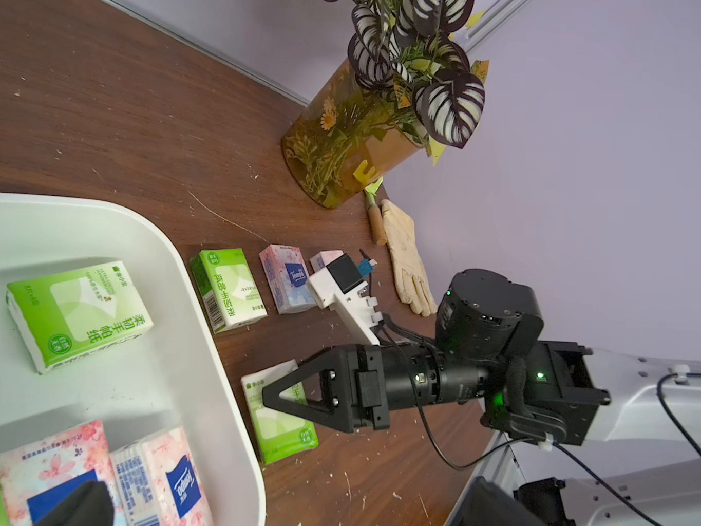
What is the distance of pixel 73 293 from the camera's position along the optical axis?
0.200 meters

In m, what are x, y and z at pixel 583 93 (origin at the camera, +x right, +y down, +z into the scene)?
(0.414, -0.285, 0.736)

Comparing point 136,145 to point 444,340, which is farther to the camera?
point 136,145

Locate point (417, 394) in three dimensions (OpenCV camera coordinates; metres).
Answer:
(0.055, 0.107, 0.302)

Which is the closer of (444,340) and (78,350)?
(78,350)

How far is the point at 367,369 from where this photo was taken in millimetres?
280

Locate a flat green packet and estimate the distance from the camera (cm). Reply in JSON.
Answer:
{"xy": [78, 316], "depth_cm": 19.7}

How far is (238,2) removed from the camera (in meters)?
0.486

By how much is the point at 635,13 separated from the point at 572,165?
23.7cm

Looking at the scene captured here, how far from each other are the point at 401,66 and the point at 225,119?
233 millimetres

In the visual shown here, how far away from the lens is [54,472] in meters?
0.157

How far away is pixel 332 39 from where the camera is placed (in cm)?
61.3

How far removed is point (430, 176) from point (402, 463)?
2.037 feet

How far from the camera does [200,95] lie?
443 millimetres

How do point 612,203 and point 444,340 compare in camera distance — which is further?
point 612,203

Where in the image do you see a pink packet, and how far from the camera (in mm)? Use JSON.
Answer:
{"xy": [54, 465], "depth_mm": 158}

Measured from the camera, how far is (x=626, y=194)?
69.1 centimetres

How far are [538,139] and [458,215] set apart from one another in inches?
7.54

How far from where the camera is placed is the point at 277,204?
1.554 feet
